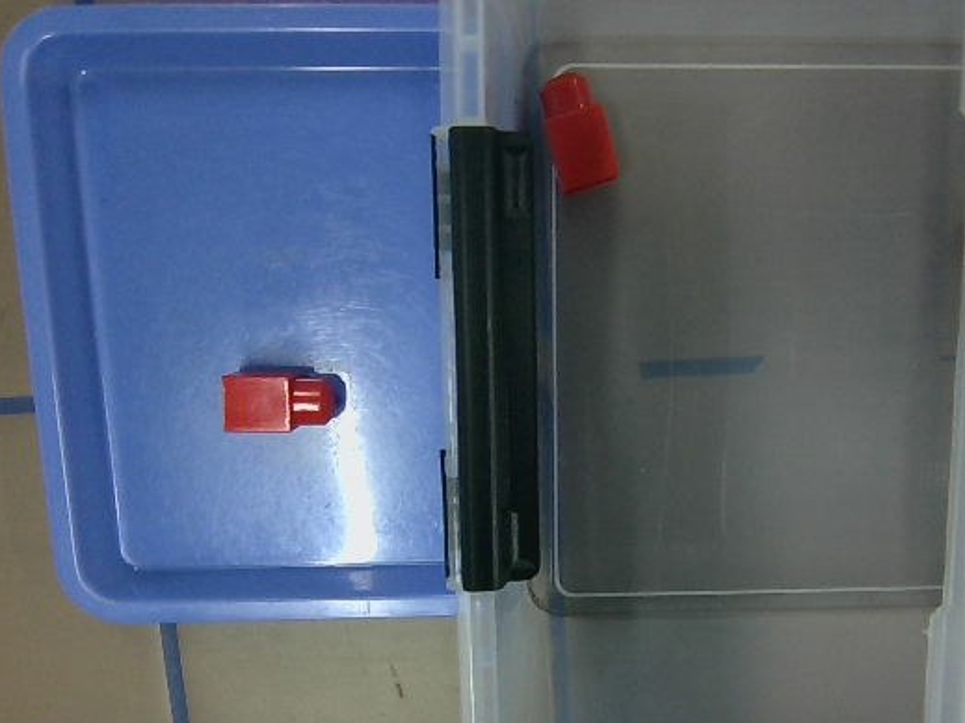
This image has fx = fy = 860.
Operator: What does the box block at column 581, row 129 measure across? A rough figure will do.
Robot: 0.03 m
Operator: The box block at column 581, row 129 length? A rough figure will do.
Robot: 0.06 m
Operator: Compute the norm of the vector from the tray block at column 274, row 400 to the box block at column 581, row 129. A rough figure will do.
Robot: 0.22 m
